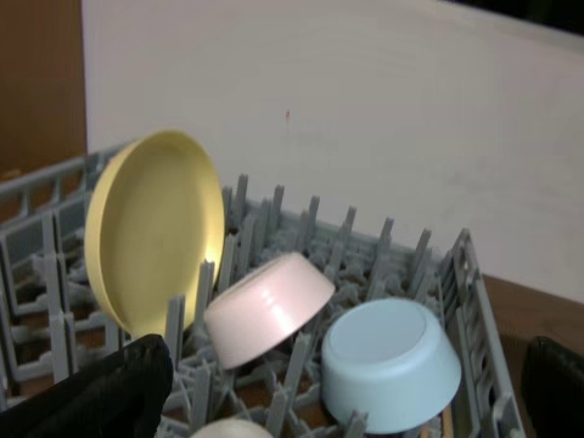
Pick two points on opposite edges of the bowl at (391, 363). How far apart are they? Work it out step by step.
Actual size ≈ 11.0 cm
Edges: (323, 398), (446, 337)
Size in pixels = √((446 − 323)² + (398 − 337)²) = 137 px
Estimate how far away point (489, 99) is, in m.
0.568
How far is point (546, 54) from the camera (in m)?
0.536
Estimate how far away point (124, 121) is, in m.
0.676
